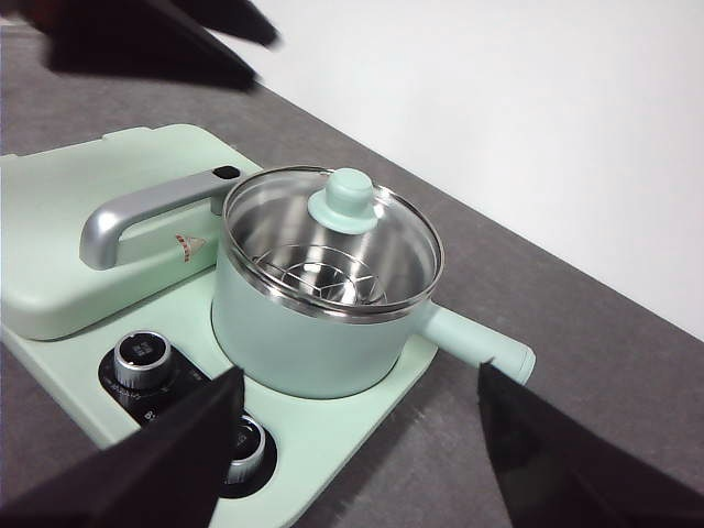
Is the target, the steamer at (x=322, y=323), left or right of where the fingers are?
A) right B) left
B
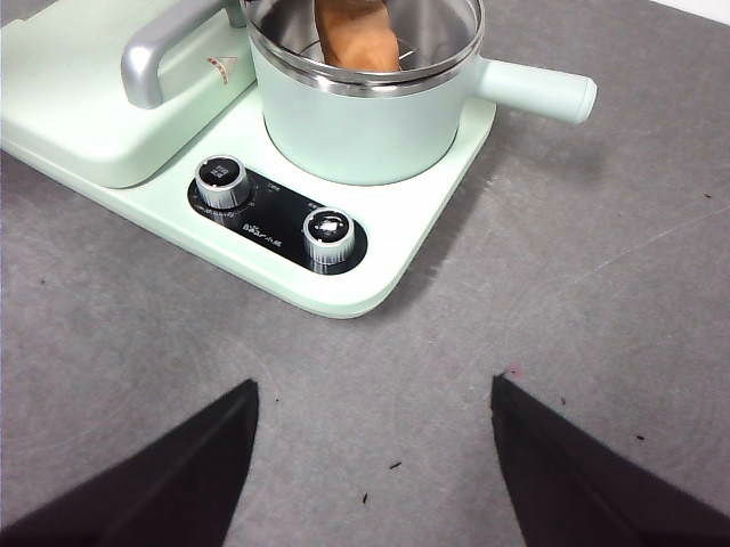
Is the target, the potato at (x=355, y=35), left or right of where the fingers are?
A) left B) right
A
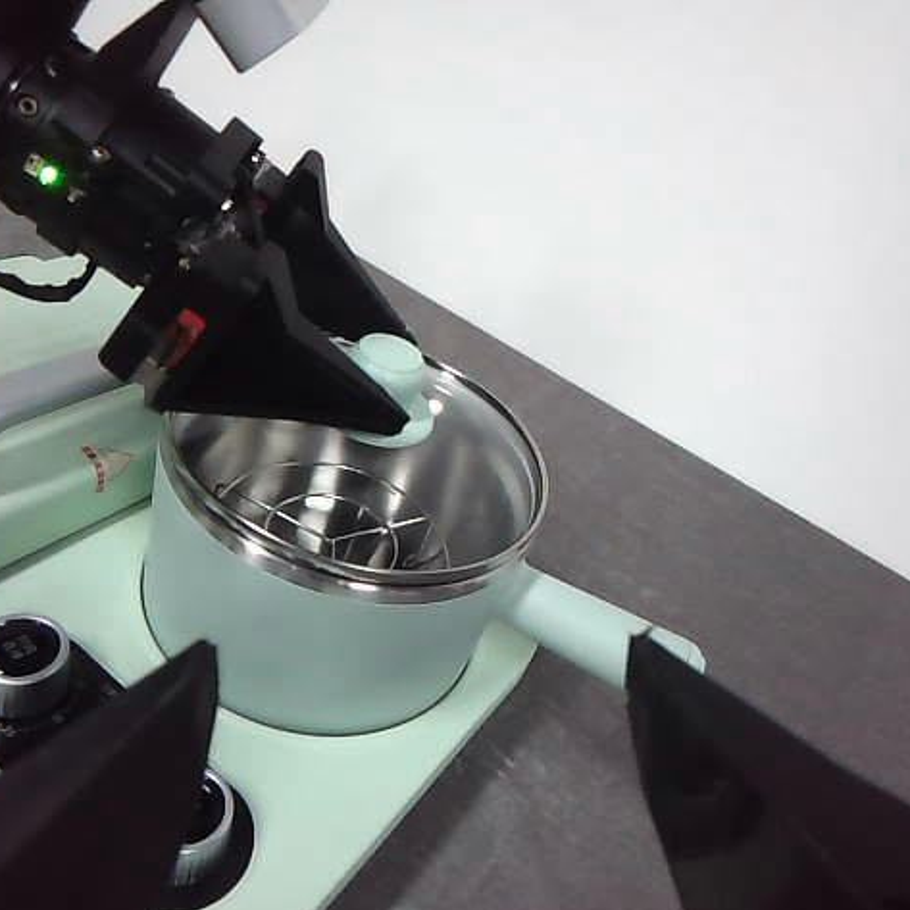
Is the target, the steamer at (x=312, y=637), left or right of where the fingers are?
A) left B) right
A
